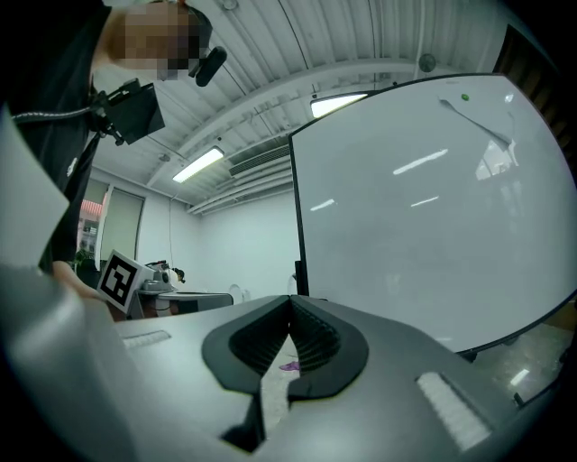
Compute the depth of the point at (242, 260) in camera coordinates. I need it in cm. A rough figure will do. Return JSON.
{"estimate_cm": 268}
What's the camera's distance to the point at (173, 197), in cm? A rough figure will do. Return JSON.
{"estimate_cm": 255}
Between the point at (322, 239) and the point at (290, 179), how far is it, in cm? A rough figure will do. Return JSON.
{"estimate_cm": 201}
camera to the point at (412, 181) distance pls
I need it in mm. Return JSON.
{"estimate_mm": 277}
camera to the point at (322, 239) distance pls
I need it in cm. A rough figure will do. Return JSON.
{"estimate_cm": 42}
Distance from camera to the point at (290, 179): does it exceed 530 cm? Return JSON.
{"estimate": false}
